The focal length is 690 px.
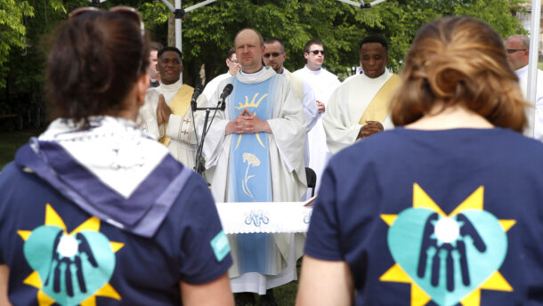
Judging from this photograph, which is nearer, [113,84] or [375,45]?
[113,84]

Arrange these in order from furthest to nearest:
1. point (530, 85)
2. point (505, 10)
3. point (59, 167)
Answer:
point (505, 10) → point (530, 85) → point (59, 167)

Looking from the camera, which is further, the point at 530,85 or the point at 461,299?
the point at 530,85

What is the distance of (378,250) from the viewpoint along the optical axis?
5.24 ft

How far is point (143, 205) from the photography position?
1.52 metres

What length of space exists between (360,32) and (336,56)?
2.07 m

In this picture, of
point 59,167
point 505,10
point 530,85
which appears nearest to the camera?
point 59,167

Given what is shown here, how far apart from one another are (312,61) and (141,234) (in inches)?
319

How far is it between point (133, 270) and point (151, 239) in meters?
0.08

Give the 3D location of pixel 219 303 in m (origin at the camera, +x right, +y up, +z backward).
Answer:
(-0.12, -0.36, -1.63)

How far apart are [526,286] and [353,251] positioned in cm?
40

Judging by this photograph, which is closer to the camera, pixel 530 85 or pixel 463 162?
pixel 463 162

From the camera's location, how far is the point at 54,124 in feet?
5.26

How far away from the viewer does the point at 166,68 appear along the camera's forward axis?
19.9 ft

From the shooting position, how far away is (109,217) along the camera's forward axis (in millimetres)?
1517

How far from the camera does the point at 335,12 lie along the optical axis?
18297mm

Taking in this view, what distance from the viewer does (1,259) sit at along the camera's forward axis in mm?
1646

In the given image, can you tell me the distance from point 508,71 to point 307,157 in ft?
20.6

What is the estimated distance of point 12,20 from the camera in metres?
12.6

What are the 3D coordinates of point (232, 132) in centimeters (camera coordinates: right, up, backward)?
(-32, 16, -565)

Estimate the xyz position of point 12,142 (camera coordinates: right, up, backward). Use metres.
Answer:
(-8.47, 0.34, -22.58)

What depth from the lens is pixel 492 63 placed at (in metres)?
1.59

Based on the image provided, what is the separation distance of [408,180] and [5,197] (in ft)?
3.02
